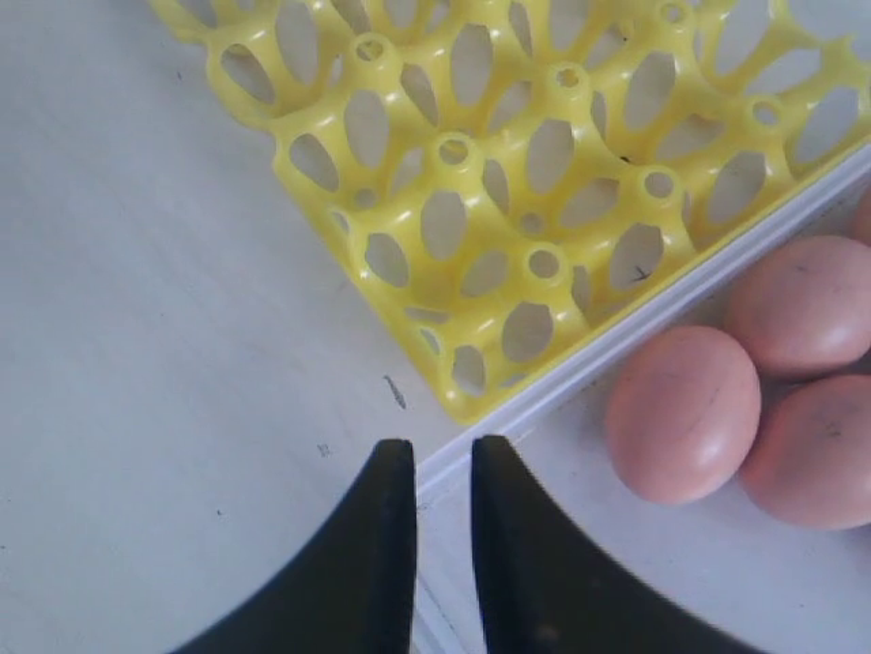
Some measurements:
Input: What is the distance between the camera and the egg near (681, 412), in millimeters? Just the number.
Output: 204
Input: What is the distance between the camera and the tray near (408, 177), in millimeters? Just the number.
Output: 256
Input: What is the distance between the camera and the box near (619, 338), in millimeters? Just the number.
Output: 239
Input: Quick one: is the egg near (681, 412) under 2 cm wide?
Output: no
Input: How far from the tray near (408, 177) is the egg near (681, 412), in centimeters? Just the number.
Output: 12.7
